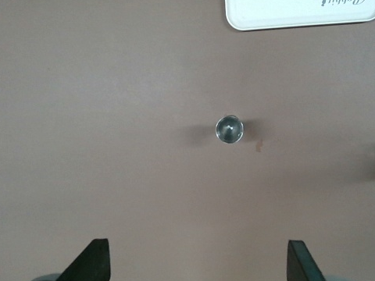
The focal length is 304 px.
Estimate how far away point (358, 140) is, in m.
0.626
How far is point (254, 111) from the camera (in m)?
0.628
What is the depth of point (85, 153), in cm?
65.5
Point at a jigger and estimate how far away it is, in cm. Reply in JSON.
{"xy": [230, 129], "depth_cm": 53.2}
